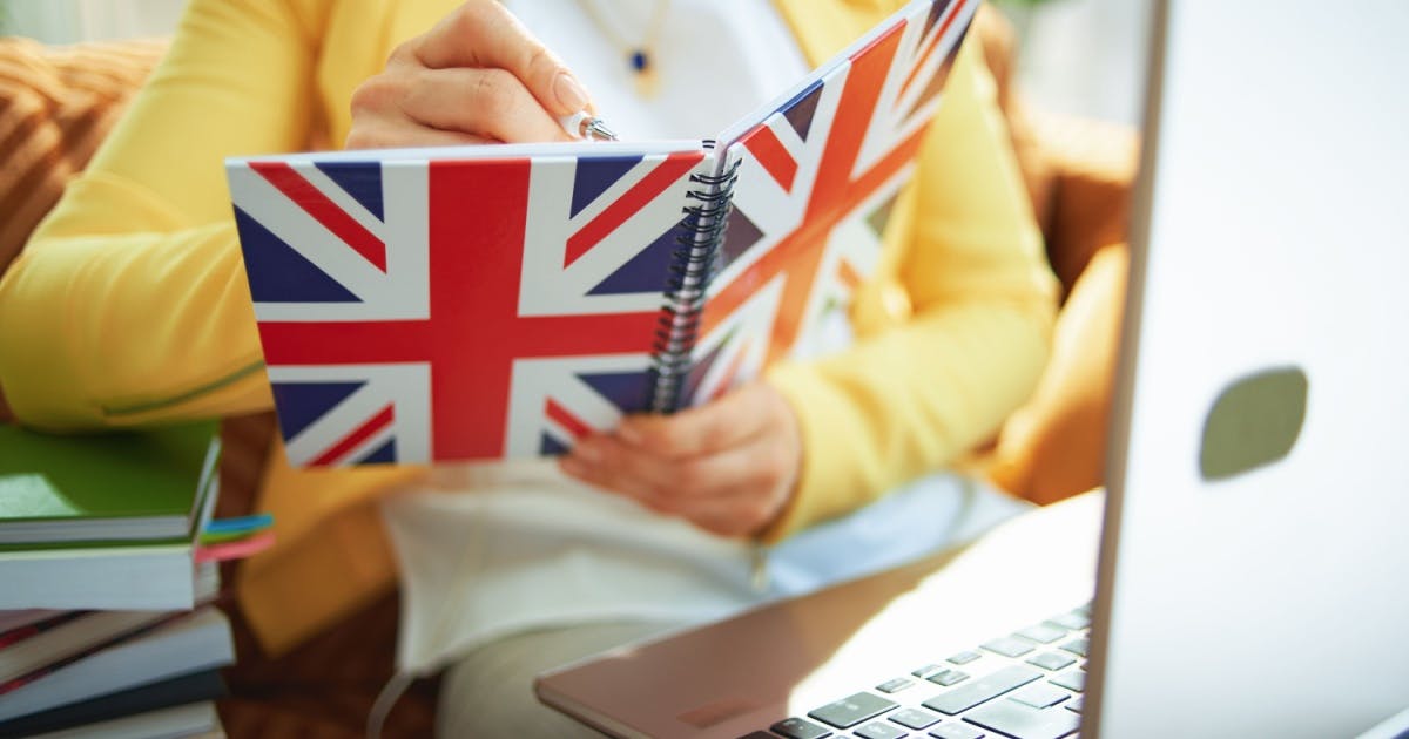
Operator: Work out whether the spot at pixel <72, 148> or the spot at pixel <175, 357> is the more distant one.
Robot: spot at pixel <72, 148>
Operator: camera to the spot at pixel <492, 168> distance pls
Report lengths in cm. Leave out the unit.
Robot: 74.9
Operator: How far away from the viewer does the spiral wire binding at <688, 283> sit? Report lengths in cm. Leave out the unit.
Robot: 85.9
Operator: what depth is the spot at pixel <1380, 258> at
Report lengths in cm. Leave out the unit.
Robot: 75.0
